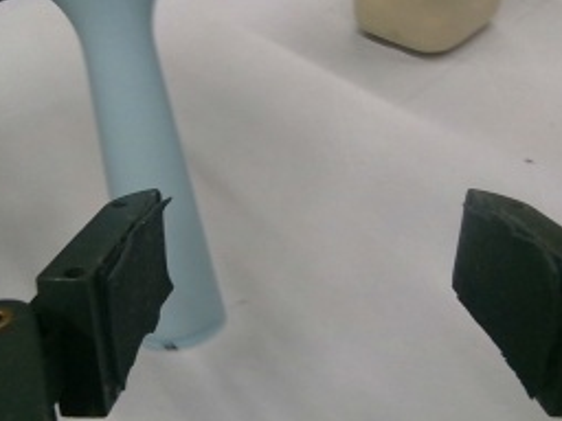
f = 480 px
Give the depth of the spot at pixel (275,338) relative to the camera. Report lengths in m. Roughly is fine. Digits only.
0.19
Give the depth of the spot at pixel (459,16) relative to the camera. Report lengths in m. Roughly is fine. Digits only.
0.30
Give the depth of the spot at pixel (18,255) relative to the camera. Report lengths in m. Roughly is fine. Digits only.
0.24
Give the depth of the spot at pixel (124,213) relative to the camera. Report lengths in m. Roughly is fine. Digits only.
0.09
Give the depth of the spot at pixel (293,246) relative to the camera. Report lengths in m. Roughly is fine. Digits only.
0.22
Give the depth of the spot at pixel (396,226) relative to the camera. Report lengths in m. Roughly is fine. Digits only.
0.22
